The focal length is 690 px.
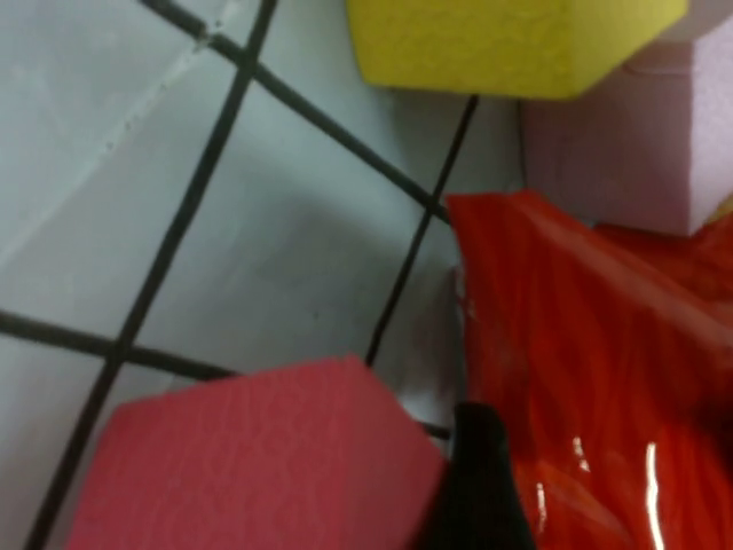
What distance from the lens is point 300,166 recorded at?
118 millimetres

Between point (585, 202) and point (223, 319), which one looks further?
point (585, 202)

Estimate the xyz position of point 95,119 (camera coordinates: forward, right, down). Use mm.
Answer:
(91, -35, -22)

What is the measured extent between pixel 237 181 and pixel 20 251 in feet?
0.111

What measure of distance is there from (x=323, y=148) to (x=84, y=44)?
4.4cm

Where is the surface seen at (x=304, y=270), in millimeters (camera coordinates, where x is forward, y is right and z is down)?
(123, -10, -2)

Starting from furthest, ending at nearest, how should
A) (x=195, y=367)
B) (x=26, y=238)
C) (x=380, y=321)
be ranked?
(x=380, y=321), (x=195, y=367), (x=26, y=238)

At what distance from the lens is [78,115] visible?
3.52 inches

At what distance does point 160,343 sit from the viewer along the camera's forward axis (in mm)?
104

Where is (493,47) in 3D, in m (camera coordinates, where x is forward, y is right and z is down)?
(0.103, 0.019, -0.035)

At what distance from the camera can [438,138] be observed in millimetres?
142

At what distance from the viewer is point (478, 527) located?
0.076 meters

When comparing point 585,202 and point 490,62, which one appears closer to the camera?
point 490,62

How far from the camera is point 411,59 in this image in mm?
112

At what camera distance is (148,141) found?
97 millimetres

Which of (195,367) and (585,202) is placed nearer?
(195,367)

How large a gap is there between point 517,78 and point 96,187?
0.062 meters

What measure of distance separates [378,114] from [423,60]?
0.019 metres

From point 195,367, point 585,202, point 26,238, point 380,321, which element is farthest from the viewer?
point 585,202

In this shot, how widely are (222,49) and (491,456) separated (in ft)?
0.227

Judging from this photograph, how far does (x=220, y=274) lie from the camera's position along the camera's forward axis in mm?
110

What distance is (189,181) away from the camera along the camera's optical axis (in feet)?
0.336

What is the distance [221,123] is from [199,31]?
1.3 centimetres
